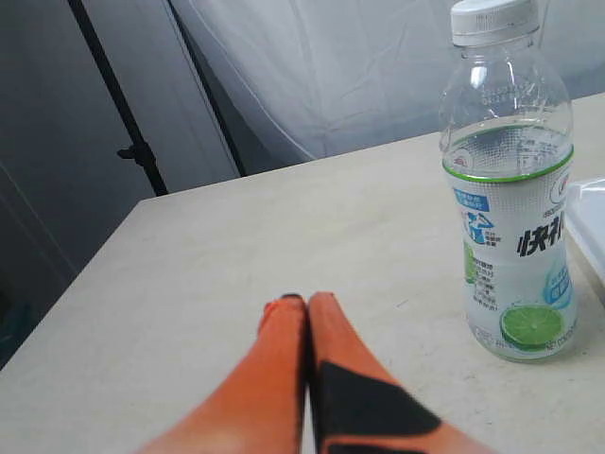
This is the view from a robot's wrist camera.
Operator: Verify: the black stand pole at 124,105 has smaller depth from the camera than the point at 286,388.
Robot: No.
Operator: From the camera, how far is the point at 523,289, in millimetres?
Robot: About 295 millimetres.
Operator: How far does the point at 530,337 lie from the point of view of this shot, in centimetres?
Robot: About 30.9 centimetres.
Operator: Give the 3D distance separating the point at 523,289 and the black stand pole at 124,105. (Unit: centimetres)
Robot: About 75.4 centimetres.
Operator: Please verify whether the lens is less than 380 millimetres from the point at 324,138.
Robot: No.
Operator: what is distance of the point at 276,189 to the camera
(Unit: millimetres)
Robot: About 688 millimetres.
